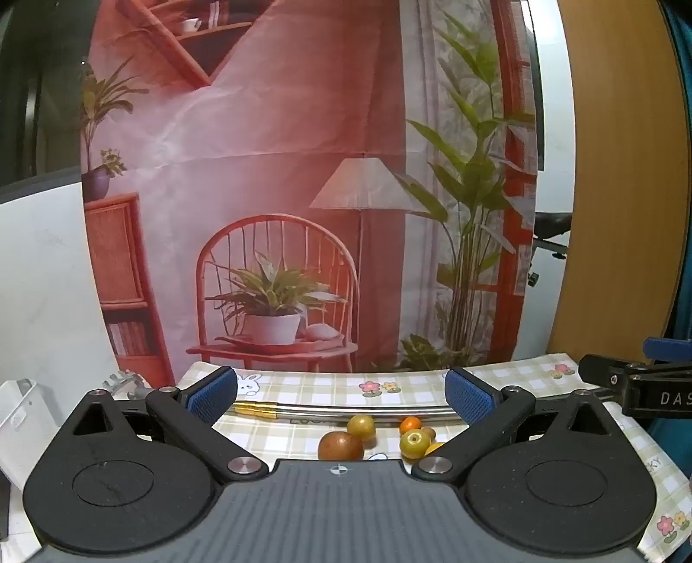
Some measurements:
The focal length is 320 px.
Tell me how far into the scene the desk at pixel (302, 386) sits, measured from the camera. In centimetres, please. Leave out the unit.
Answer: 63.0
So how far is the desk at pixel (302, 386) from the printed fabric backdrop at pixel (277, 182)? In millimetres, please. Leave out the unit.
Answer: 446
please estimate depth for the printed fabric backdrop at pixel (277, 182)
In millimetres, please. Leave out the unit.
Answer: 691
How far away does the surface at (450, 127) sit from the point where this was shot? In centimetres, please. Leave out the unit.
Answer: 67.1
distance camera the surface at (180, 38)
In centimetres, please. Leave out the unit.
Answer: 53.6
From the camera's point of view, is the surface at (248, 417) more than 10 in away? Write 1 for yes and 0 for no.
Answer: 1
